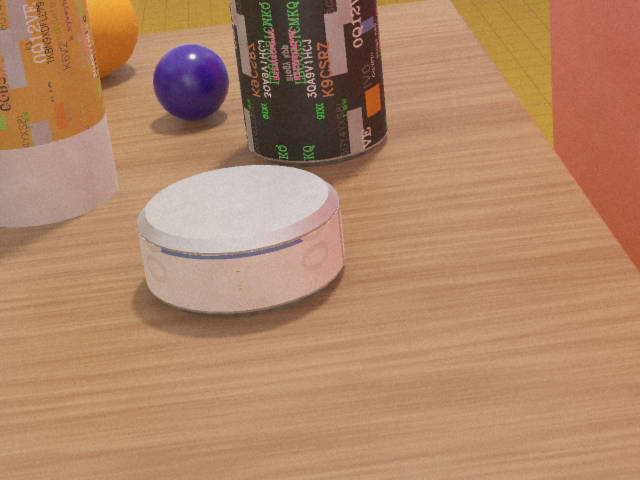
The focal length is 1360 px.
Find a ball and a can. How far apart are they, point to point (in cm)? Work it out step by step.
Ball: at (191, 82), depth ≈ 74.5 cm
Can: at (241, 240), depth ≈ 53.2 cm
Difference in the image plane ≈ 9.5 cm
Depth difference = 74.5 − 53.2 = 21.3 cm
Straight-line distance = √(difference in the image plane² + depth difference²) = √(9.5² + 21.3²) = 23.3 cm
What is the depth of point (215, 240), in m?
0.533
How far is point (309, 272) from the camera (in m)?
0.547
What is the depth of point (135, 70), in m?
0.871
